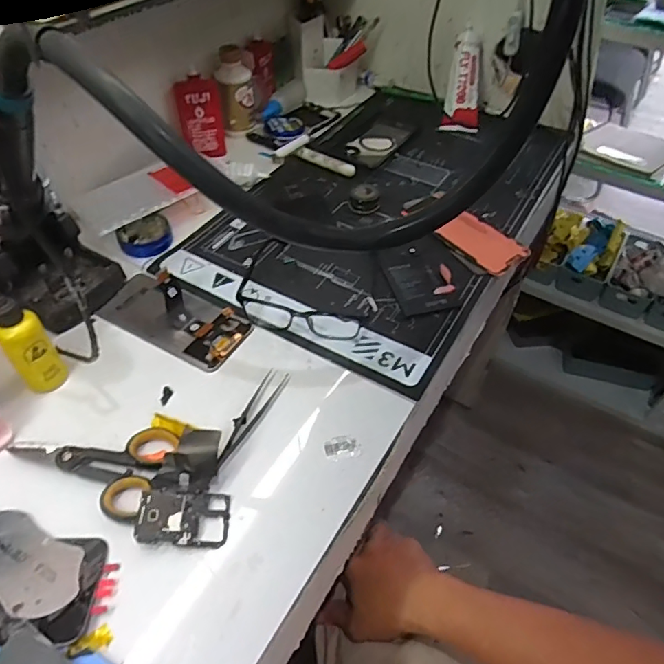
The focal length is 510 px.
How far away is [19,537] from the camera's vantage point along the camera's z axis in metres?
0.377

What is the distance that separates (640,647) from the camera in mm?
379

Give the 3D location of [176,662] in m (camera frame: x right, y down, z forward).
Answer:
(-0.107, 0.228, 0.354)

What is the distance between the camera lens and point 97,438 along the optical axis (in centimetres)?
43.8

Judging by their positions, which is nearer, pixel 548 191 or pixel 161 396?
pixel 161 396

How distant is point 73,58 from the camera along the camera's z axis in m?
0.290

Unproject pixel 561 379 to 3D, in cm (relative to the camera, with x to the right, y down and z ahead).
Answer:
(67.4, 14.0, 150.7)

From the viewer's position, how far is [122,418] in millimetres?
452

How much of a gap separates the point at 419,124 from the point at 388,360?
0.500 metres

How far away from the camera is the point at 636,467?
4.239 feet

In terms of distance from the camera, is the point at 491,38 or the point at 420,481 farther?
the point at 420,481

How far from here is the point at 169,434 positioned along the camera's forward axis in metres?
0.431

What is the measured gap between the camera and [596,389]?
1.470m

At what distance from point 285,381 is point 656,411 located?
4.369 ft

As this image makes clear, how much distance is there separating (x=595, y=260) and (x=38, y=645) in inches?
50.55

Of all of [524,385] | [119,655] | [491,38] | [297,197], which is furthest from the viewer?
[524,385]

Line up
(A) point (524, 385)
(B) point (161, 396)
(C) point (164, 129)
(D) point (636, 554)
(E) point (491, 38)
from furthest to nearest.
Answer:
(A) point (524, 385)
(D) point (636, 554)
(E) point (491, 38)
(B) point (161, 396)
(C) point (164, 129)

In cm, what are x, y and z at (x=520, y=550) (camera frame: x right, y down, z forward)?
(43.1, 50.1, 117.5)

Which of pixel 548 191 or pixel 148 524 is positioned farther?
pixel 548 191

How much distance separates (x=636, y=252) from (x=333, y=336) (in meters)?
1.036

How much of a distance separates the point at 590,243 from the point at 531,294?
0.187 m

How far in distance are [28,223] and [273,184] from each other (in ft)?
1.021

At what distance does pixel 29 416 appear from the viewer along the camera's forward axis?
447 millimetres
